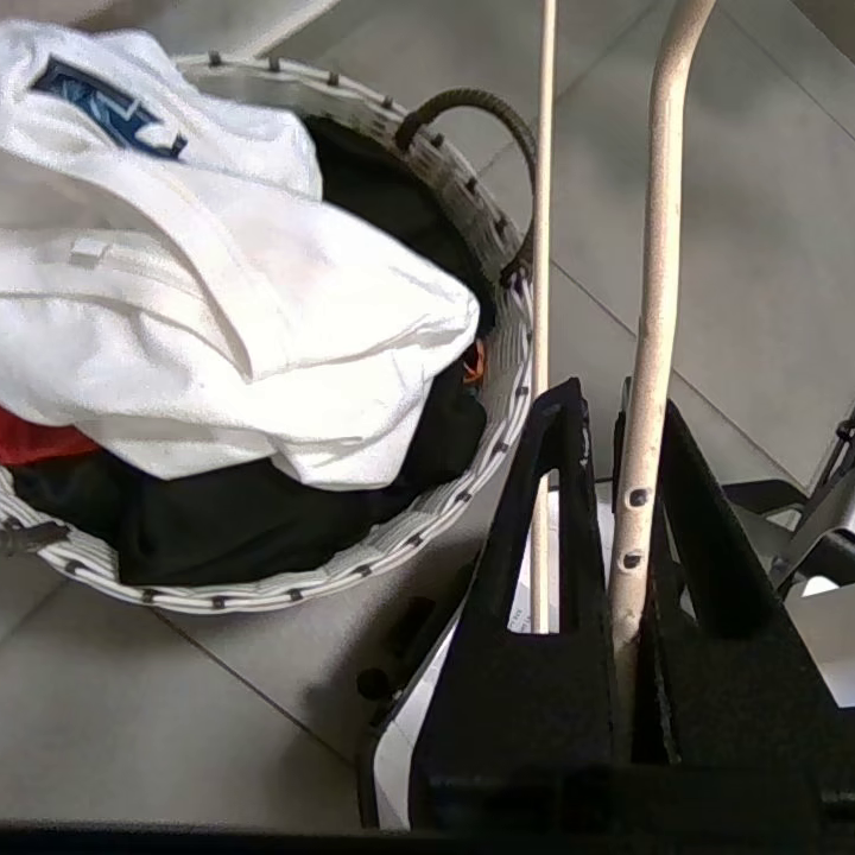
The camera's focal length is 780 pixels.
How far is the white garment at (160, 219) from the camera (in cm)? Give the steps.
Actual span ≈ 19.4 cm
Endpoints: (48, 425), (225, 100)
Span in the image = sqrt((225 - 48)^2 + (425 - 100)^2) = 370 px
Distance from the camera = focal length * actual span / span in the image = 780 * 19.4 / 370 = 40.9 cm
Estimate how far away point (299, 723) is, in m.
0.725
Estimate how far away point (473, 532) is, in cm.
84.6
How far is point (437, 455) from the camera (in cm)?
51.2
